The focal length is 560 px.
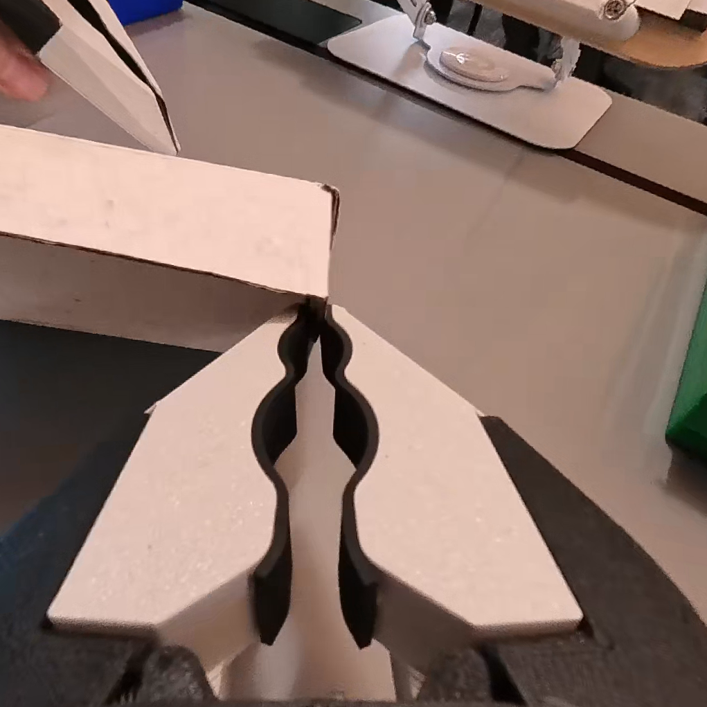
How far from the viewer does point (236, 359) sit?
4.22 inches

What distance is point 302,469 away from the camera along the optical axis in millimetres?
206

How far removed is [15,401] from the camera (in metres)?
0.198

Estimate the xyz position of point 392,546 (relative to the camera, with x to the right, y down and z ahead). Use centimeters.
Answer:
(0.5, 2.5, 7.3)

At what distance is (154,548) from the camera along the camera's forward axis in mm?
70

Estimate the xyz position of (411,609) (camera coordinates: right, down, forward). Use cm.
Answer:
(0.7, 3.1, 6.8)

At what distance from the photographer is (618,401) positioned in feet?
0.875

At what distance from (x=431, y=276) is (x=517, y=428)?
0.098m

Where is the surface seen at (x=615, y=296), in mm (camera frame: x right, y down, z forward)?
(143, -31, 323)

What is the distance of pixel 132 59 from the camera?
0.226 m

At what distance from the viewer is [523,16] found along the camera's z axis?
1.199 feet

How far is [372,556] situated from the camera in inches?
2.81

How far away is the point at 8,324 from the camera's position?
22.1cm
